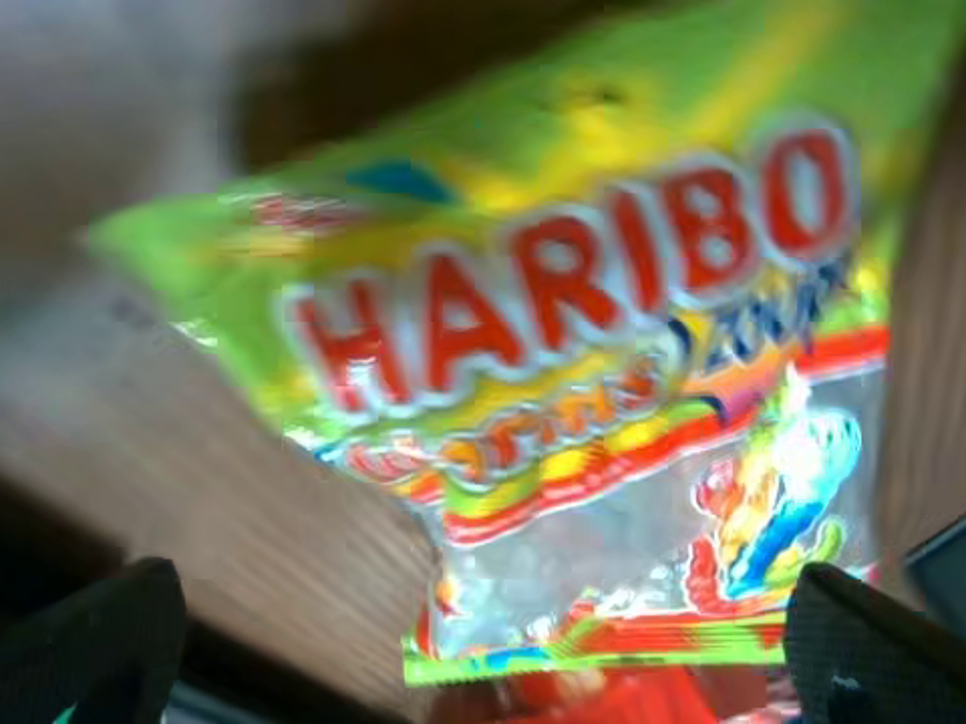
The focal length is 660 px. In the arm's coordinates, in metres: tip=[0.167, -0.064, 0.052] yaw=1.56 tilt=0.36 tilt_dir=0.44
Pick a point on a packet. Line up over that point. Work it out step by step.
Packet: at (540, 302)
Spot straight below the gripper: (449, 438)
Offset right in the picture ≈ 0.018 m
Offset up in the picture ≈ 0.021 m
Picture right, in the arm's axes = (cos(yaw), sin(yaw)) = (cos(1.56), sin(1.56)) = (0.011, 1.000)
Picture up, in the arm's axes = (-sin(yaw), cos(yaw)) = (-1.000, 0.011)
Move = offset right × picture right + offset up × picture up = 0.018 × (0.011, 1.000) + 0.021 × (-1.000, 0.011) = (-0.021, 0.018) m
Goal = tip + move = (0.167, -0.064) + (-0.021, 0.018) = (0.146, -0.046) m
Distance to move = √((-0.021)² + 0.018²) = 0.028 m
Lined up before moving (within 0.02 m)? 0.028 ≥ 0.02, so no
